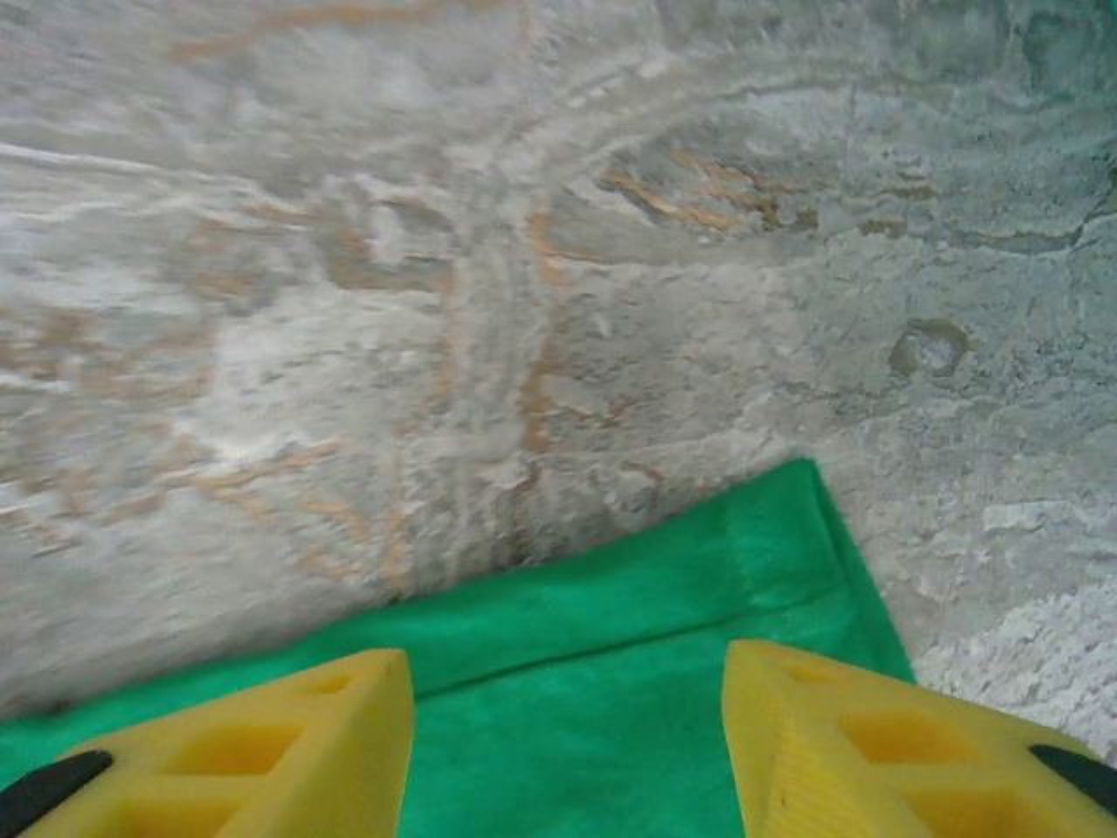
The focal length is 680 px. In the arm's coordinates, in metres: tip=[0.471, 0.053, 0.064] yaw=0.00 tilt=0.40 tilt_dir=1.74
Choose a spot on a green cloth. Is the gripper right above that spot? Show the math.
Green cloth: pixel (568, 676)
Where the gripper would land: (580, 595)
Error right in the picture ≈ -0.003 m
Error up in the picture ≈ -0.017 m
Picture right, in the arm's axes = (cos(yaw), sin(yaw)) = (cos(0.00), sin(0.00)) = (1.000, 0.000)
Picture up, in the arm's axes = (-sin(yaw), cos(yaw)) = (0.000, 1.000)
Move = error right * picture right + error up * picture up = -0.003 * (1.000, 0.000) + (-0.017) * (0.000, 1.000) = (-0.003, -0.017) m
Target = tip + move = (0.471, 0.053) + (-0.003, -0.017) = (0.468, 0.036) m
Length of the move = sqrt((-0.003)^2 + (-0.017)^2) = 0.017 m
Lined up (within 0.02 m)? 0.017 < 0.02, so yes
